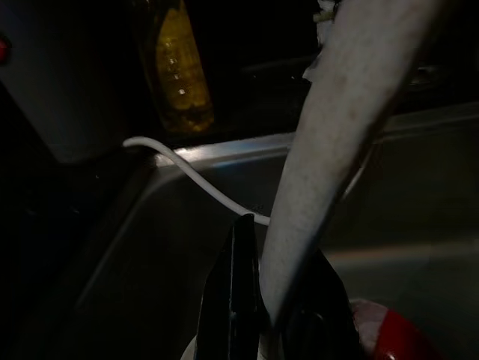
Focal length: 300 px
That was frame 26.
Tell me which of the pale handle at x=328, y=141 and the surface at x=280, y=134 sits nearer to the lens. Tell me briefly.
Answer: The pale handle at x=328, y=141 is the nearer one.
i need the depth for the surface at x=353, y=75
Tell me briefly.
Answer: Close to 5.4 centimeters.
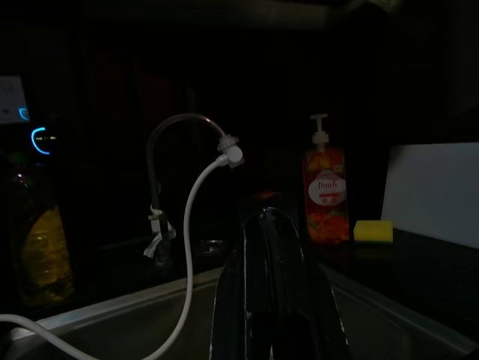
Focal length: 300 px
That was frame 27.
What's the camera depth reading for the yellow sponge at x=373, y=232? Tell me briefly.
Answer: About 62.4 centimeters from the camera.
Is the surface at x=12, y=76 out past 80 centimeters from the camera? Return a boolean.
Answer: False
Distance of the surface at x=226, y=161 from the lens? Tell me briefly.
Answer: 55.1 centimeters.
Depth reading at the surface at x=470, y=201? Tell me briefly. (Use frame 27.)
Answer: Around 56.4 centimeters.
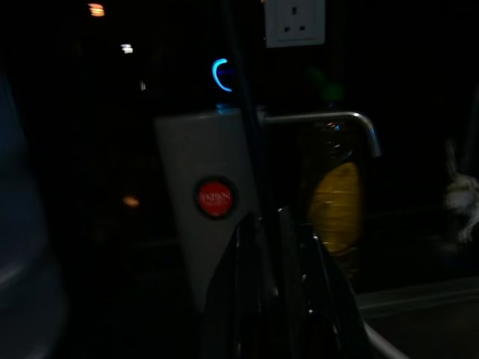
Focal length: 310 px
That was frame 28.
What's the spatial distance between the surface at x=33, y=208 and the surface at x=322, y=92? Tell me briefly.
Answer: Just about 35.3 centimeters.
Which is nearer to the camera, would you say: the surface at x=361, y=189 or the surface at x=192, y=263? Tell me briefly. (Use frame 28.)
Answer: Should be the surface at x=192, y=263.
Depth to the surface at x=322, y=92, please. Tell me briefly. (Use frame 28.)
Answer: Roughly 36.8 centimeters.
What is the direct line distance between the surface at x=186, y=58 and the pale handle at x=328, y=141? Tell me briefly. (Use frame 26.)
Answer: Around 37.6 centimeters, point to point.
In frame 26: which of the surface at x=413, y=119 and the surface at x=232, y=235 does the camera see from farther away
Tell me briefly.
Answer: Farther: the surface at x=413, y=119
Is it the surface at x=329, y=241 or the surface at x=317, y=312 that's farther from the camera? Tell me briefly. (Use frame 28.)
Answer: The surface at x=329, y=241, I'd say.
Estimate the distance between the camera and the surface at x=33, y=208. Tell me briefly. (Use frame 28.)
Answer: 33.1 centimeters.
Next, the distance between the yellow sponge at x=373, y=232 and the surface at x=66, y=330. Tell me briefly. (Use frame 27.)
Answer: Best guess: 59.4 centimeters.
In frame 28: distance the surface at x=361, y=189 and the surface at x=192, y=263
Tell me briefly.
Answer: Close to 24.5 centimeters.
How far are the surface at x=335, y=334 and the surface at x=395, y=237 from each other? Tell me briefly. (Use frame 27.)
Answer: approx 67.1 centimeters
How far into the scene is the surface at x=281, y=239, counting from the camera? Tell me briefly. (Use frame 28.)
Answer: Roughly 9.1 centimeters from the viewpoint.
